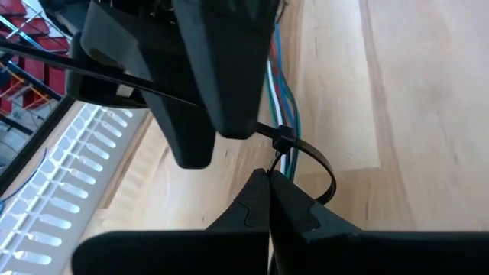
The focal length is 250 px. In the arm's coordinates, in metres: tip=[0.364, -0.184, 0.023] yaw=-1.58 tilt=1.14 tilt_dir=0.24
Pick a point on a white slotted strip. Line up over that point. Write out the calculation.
White slotted strip: pixel (51, 208)
Going straight down, the gripper lands at: (293, 209)
Offset right in the picture ≈ -0.196 m
Offset up in the picture ≈ 0.034 m
Picture right, in the arm's axes = (cos(yaw), sin(yaw)) = (cos(-1.58), sin(-1.58)) = (-0.009, -1.000)
Picture up, in the arm's axes = (-sin(yaw), cos(yaw)) = (1.000, -0.009)
Move = offset right × picture right + offset up × picture up = -0.196 × (-0.009, -1.000) + 0.034 × (1.000, -0.009) = (0.036, 0.196) m
Target = tip + move = (0.364, -0.184) + (0.036, 0.196) = (0.400, 0.012) m
Distance to move = √(0.036² + 0.196²) = 0.199 m
Lined up to begin with (within 0.02 m)? 0.199 ≥ 0.02, so no
